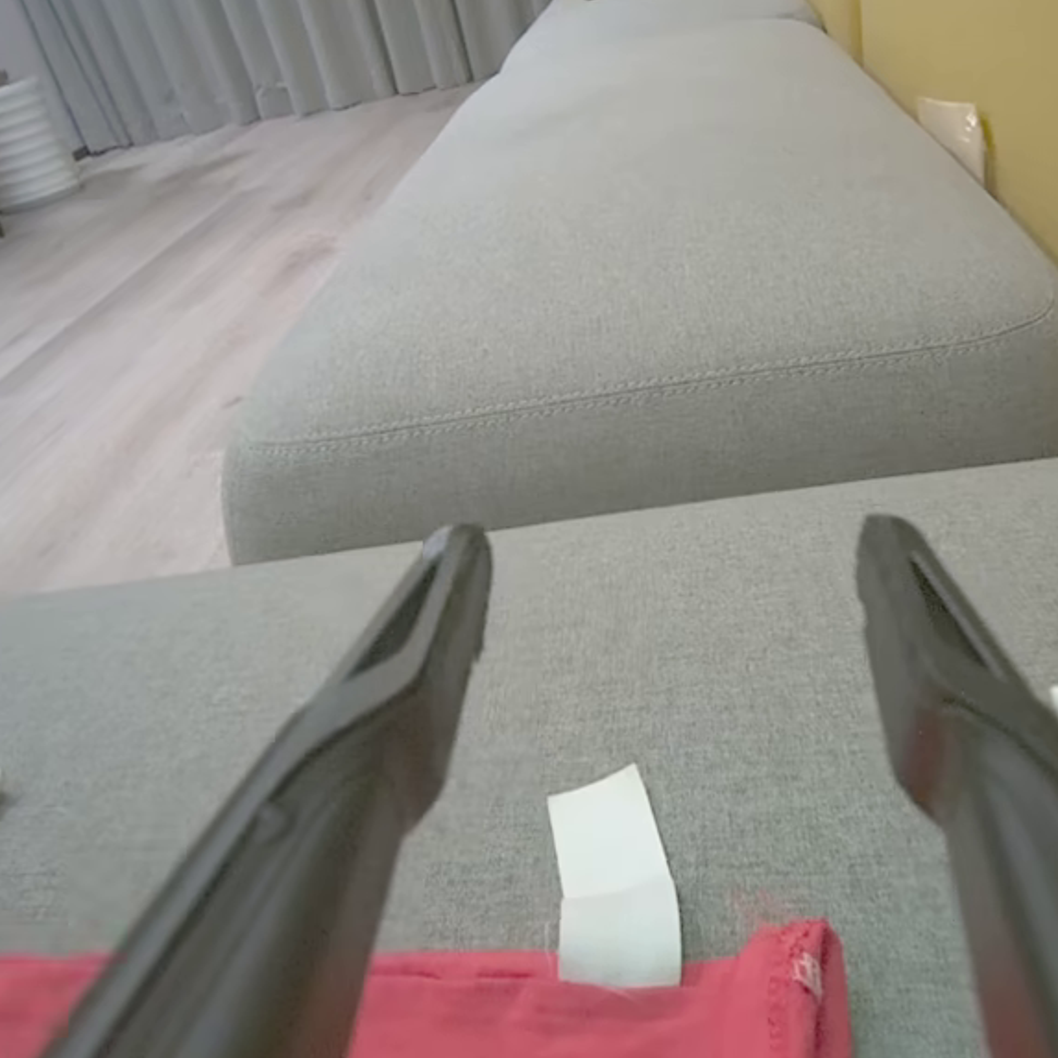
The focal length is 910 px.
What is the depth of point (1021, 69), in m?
0.68
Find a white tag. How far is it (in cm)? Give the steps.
Location: (615, 863)
Edge pixels: (561, 881), (671, 874)
Size in pixels = sqrt((671 - 561)**2 + (881 - 874)**2) = 110 px
Real size ~ 2.6 cm
Depth = focal length * real size / size in pixels = 910 * 2.6 / 110 = 21.5 cm
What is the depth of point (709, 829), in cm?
22.0
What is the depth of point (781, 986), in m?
0.17
